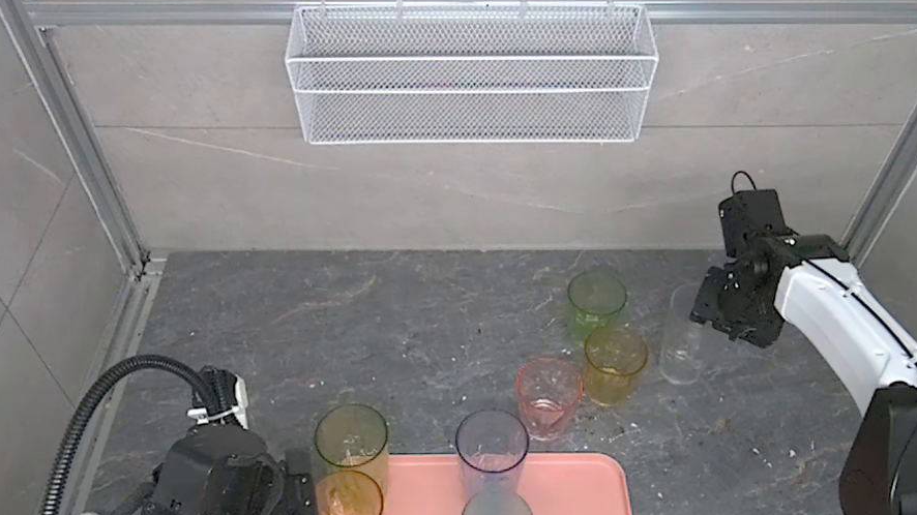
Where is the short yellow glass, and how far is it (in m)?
(611, 353), 1.042 m
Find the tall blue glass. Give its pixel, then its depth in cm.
(483, 436), 85.3 cm
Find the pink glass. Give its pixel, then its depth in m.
(548, 396), 1.044 m
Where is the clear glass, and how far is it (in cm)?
(682, 352), 101.7 cm
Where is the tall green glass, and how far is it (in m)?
(342, 434), 0.875 m
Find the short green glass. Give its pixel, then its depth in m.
(597, 298), 1.097 m
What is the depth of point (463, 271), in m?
1.215
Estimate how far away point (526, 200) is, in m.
1.201
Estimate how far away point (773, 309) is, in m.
0.727
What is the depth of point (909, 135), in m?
1.090
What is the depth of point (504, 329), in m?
1.139
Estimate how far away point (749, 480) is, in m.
0.974
